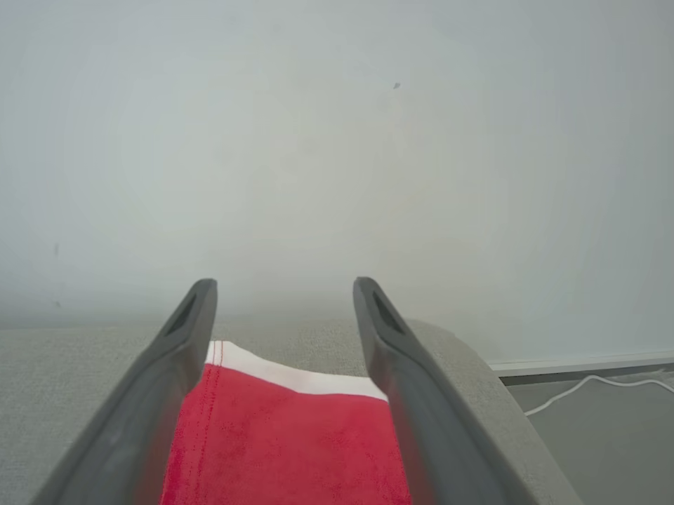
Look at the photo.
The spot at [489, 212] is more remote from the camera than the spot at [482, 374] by 158 millimeters.
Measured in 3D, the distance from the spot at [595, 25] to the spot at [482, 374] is 332 millimeters.
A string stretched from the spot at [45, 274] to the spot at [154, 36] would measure 347 millimeters.
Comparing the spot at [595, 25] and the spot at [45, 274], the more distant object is the spot at [45, 274].
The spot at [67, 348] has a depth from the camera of 207 millimeters.
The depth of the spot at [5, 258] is 386 millimeters.
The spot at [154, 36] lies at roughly 275 millimeters from the camera.
